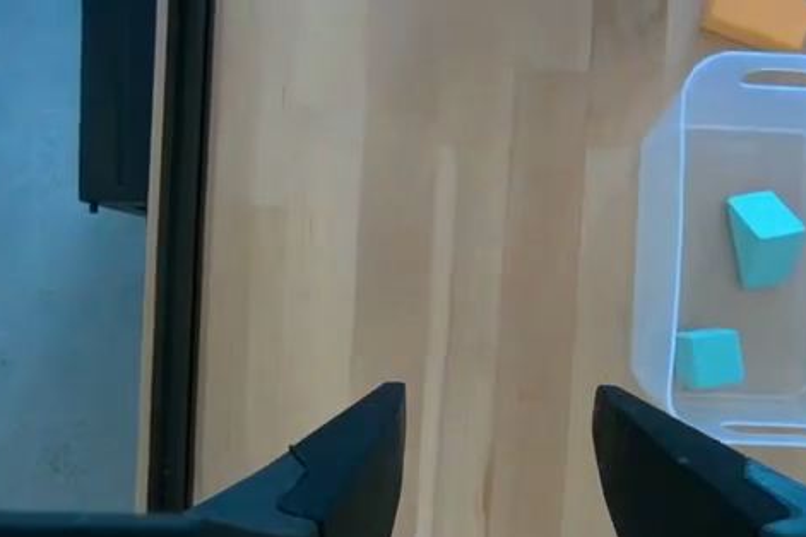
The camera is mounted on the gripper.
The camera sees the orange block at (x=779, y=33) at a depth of 342 mm.
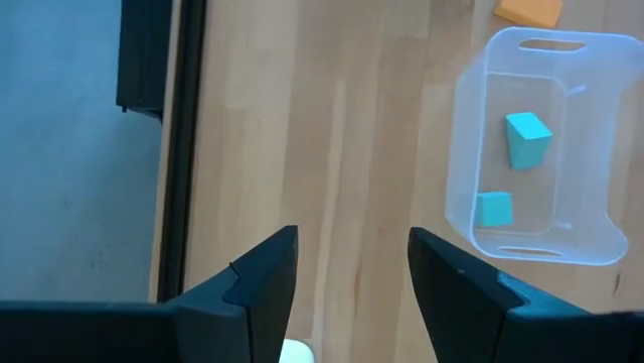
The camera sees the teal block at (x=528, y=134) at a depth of 327 mm.
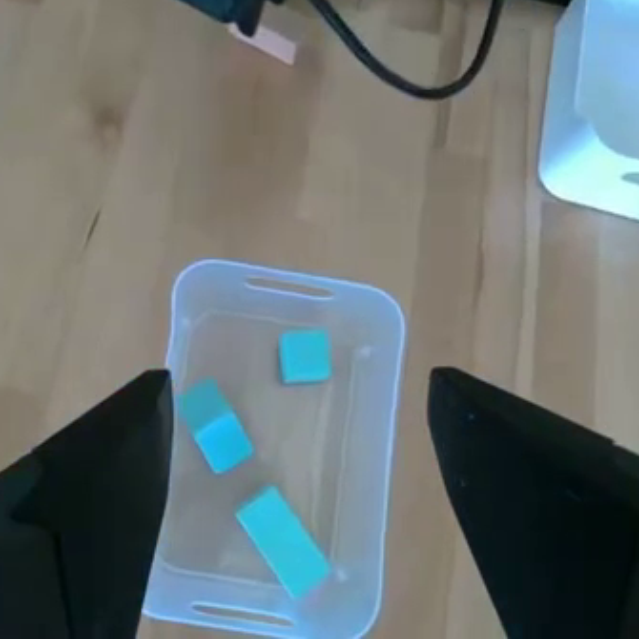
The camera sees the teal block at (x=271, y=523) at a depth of 372 mm.
